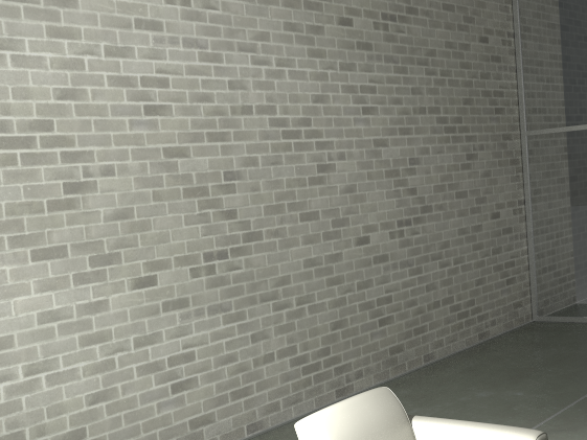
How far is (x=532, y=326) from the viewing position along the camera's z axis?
32.2ft

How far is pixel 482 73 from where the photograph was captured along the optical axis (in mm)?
9356

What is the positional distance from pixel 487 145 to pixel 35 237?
5566 millimetres

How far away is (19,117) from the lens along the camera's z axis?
4.95 meters

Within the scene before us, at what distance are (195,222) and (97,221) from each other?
821 mm

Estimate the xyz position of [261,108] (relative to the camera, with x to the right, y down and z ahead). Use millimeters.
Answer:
(-232, -788, 6590)

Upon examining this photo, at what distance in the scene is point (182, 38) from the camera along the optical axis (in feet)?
19.6

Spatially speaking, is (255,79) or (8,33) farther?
(255,79)

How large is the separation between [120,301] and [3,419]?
1022 millimetres

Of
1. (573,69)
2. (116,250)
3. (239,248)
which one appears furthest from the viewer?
(573,69)

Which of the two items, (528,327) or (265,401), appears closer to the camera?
(265,401)

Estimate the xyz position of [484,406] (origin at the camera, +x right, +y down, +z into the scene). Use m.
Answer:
(1.38, 1.35, 6.74)

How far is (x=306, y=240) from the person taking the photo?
6947mm

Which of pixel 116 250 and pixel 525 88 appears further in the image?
pixel 525 88

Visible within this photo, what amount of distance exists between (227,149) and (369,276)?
6.38 feet

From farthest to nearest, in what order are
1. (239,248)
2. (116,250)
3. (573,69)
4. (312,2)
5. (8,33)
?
(573,69) → (312,2) → (239,248) → (116,250) → (8,33)

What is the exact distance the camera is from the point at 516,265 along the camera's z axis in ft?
32.2

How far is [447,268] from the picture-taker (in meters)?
8.65

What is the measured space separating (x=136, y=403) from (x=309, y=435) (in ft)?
6.00

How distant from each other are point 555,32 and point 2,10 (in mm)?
6424

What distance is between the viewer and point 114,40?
5.52 meters

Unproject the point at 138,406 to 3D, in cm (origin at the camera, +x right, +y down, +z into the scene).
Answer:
(-94, 113, 554)

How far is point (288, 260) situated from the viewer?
266 inches
